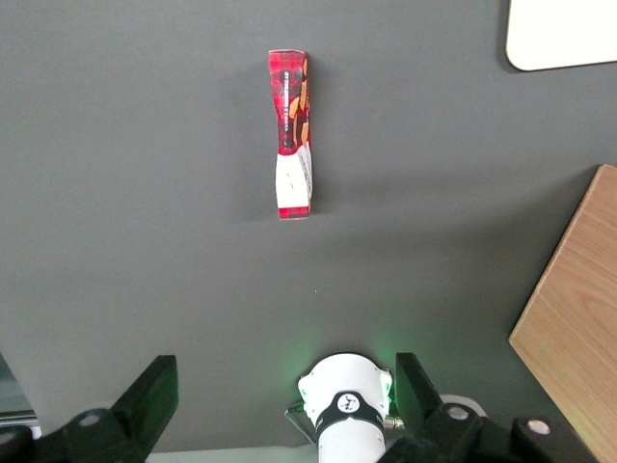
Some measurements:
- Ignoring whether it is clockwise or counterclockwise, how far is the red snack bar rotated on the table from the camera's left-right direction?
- around 89 degrees
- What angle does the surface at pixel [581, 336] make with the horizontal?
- around 89 degrees
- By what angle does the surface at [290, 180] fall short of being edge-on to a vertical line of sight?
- around 88 degrees
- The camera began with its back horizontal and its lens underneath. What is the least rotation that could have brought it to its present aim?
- around 24 degrees
